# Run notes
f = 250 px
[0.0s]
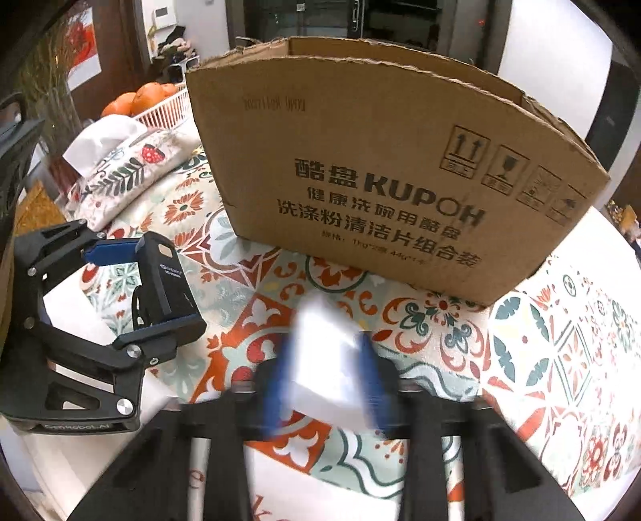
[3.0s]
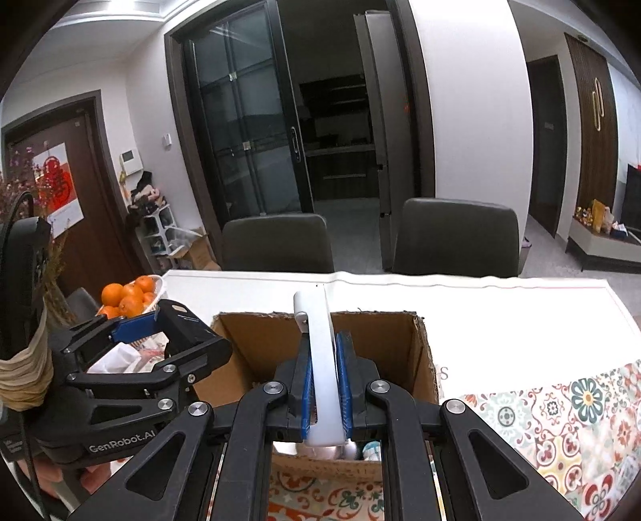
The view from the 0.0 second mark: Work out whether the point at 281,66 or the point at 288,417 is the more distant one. Of the pair the point at 281,66 and the point at 288,417, the one farther out is the point at 288,417.
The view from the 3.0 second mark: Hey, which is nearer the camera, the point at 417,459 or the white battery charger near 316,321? Looking at the point at 417,459 and the white battery charger near 316,321, what sits nearer the lens is the point at 417,459.
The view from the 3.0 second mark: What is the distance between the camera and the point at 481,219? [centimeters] The point at 481,219 lies at roughly 58.5 cm from the camera.
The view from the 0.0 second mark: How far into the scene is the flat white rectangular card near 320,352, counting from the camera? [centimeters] The distance from the camera to the flat white rectangular card near 320,352 is 9.0 cm.
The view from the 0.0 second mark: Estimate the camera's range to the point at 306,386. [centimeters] The camera's distance to the point at 306,386 comes out to 8.1 cm.
